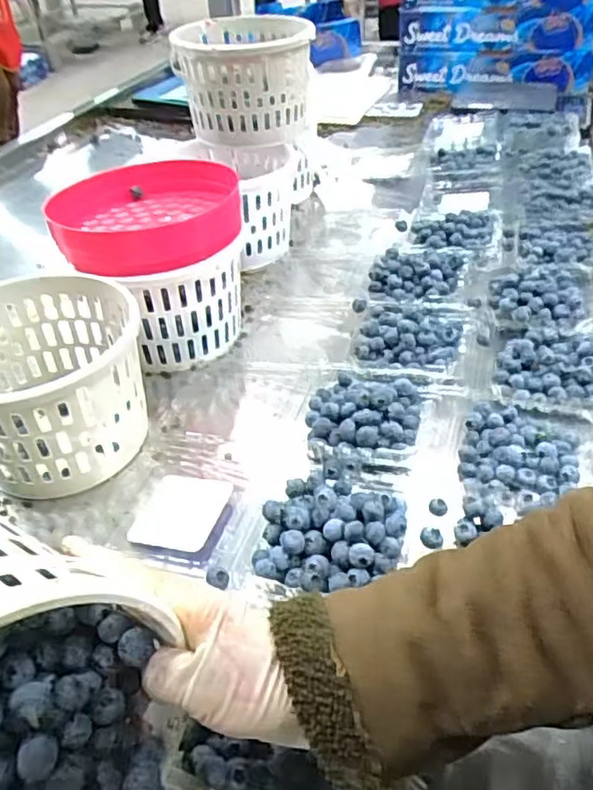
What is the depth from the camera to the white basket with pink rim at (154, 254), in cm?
65.5
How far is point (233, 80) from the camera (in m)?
0.753
